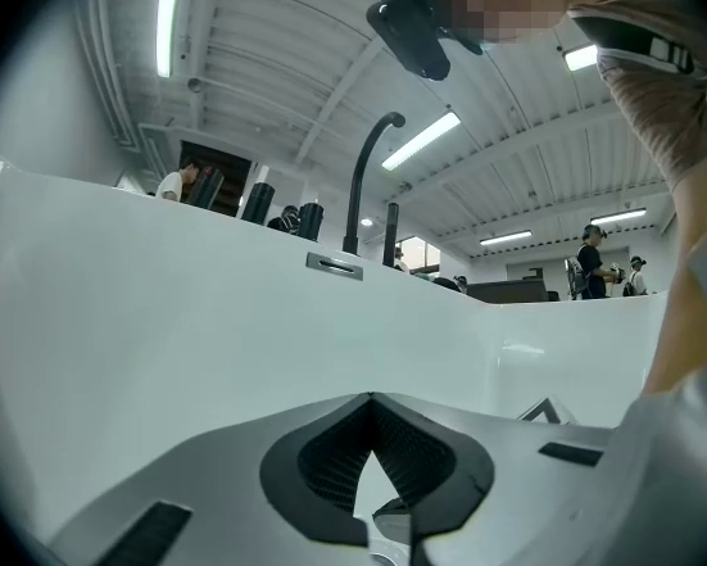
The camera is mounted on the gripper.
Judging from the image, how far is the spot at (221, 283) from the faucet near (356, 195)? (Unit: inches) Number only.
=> 13.1
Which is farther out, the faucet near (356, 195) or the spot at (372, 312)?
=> faucet near (356, 195)
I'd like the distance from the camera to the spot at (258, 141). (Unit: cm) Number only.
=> 250.3
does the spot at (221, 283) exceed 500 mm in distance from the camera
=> no
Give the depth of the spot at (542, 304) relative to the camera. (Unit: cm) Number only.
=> 51.9
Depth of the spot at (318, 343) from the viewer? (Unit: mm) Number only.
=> 308
